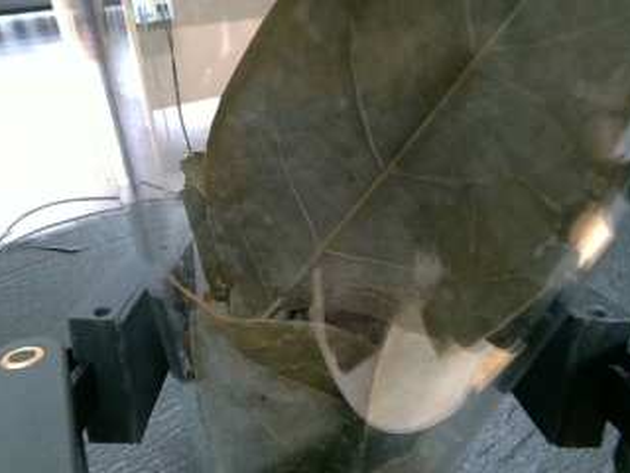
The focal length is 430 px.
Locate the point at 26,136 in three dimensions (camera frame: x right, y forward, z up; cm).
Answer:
(-125.3, 176.1, 43.2)

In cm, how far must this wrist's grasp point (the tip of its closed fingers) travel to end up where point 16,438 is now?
7.8

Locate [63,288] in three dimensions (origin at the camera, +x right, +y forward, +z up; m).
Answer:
(-0.110, 0.179, -0.023)

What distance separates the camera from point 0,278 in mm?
180

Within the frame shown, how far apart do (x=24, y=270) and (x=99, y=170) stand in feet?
5.306

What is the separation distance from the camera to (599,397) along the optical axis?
7.5 centimetres

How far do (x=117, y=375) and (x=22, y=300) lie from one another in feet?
0.457

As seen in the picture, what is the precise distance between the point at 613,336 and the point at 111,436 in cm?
8.5

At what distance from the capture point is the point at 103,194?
1502mm

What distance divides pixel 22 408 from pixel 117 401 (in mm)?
20

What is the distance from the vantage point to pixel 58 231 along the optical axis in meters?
0.205

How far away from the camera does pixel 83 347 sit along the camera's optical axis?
67mm

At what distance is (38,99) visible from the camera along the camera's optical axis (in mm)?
2022

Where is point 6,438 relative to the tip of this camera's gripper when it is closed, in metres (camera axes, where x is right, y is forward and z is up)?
(-0.037, -0.067, -0.016)

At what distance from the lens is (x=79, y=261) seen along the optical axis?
0.191 metres

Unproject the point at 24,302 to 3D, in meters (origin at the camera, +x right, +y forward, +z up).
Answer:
(-0.124, 0.172, -0.028)

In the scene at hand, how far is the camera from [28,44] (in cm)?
255.6

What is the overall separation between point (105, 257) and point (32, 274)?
0.032 meters

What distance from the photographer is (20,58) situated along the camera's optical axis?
2.397m
